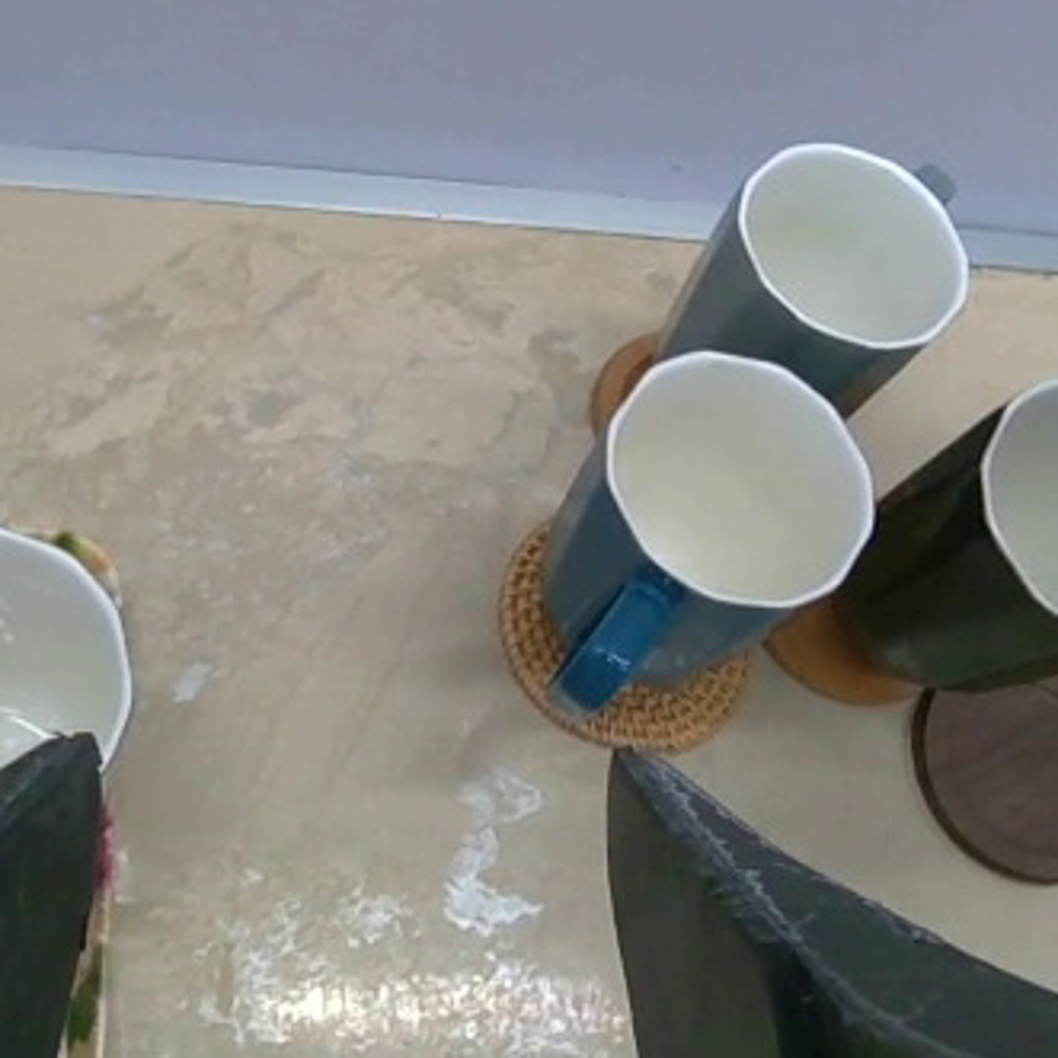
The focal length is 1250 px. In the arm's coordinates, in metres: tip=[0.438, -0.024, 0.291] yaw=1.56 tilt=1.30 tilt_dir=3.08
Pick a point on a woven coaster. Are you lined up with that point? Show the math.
Woven coaster: at (679, 717)
Going straight down, the gripper lands at: (235, 1020)
Gap right in the picture ≈ 0.154 m
Gap up in the picture ≈ 0.107 m
Picture right, in the arm's axes = (cos(yaw), sin(yaw)) = (cos(1.56), sin(1.56)) = (0.011, 1.000)
Picture up, in the arm's axes = (-sin(yaw), cos(yaw)) = (-1.000, 0.011)
Move = gap right × picture right + gap up × picture up = 0.154 × (0.011, 1.000) + 0.107 × (-1.000, 0.011) = (-0.105, 0.155) m
New position = tip + move = (0.438, -0.024) + (-0.105, 0.155) = (0.333, 0.131) m
Length of the move = √((-0.105)² + 0.155²) = 0.187 m
Lined up (within 0.02 m)? 0.187 ≥ 0.02, so no
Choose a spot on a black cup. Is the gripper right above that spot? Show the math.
Black cup: at (1014, 567)
Going straight down, the gripper lands at: (235, 1020)
Gap right in the picture ≈ 0.206 m
Gap up in the picture ≈ 0.111 m
Picture right, in the arm's axes = (cos(yaw), sin(yaw)) = (cos(1.56), sin(1.56)) = (0.011, 1.000)
Picture up, in the arm's axes = (-sin(yaw), cos(yaw)) = (-1.000, 0.011)
Move = gap right × picture right + gap up × picture up = 0.206 × (0.011, 1.000) + 0.111 × (-1.000, 0.011) = (-0.109, 0.207) m
New position = tip + move = (0.438, -0.024) + (-0.109, 0.207) = (0.329, 0.183) m
Length of the move = √((-0.109)² + 0.207²) = 0.234 m
Lined up (within 0.02 m)? 0.234 ≥ 0.02, so no
